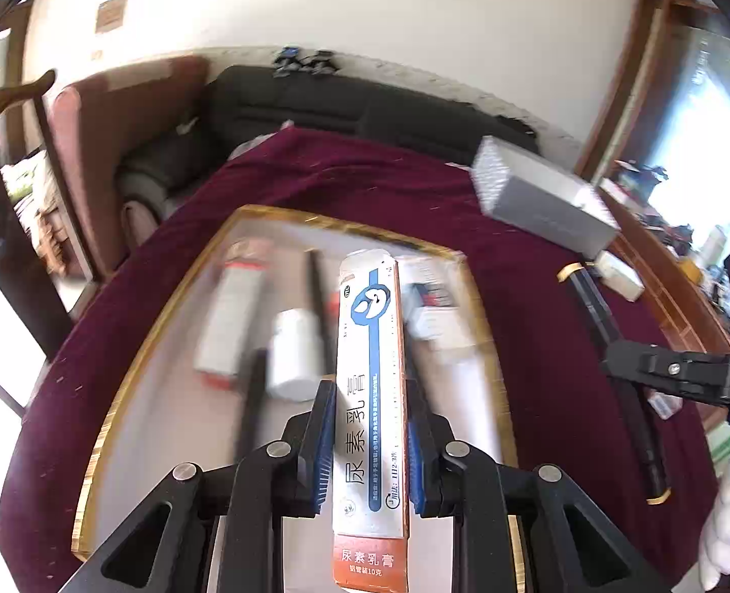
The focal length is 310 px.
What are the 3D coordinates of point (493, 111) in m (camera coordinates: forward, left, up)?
(1.418, -0.725, 1.060)

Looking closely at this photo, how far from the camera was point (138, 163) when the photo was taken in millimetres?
897

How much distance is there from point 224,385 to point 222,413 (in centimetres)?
2.0

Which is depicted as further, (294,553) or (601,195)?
(601,195)

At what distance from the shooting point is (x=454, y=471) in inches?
2.72

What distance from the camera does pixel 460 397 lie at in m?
0.22

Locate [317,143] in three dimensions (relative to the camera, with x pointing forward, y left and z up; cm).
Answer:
(58.3, 9.9, 32.0)

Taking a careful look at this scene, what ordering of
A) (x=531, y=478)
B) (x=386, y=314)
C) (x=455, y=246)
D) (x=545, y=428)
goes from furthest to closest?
(x=455, y=246), (x=545, y=428), (x=386, y=314), (x=531, y=478)

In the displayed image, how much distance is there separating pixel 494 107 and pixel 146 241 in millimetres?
1802

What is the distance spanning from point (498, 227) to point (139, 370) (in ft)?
1.73

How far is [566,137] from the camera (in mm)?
1429

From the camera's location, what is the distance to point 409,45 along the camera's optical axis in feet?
3.99

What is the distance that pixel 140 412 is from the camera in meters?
0.14

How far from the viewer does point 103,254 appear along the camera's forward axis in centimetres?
97.6

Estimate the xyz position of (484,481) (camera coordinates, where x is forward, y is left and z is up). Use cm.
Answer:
(6.2, -3.0, -4.5)

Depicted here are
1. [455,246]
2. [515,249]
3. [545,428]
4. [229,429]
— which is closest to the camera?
[229,429]

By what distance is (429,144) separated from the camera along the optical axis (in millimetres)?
1356

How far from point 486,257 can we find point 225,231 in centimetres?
32.7

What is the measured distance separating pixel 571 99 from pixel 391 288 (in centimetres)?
202.8

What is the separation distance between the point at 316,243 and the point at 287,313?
4.25 inches

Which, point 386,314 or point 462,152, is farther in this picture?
point 462,152

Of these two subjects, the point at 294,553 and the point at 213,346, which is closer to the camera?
the point at 294,553

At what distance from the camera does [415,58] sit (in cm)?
126.1
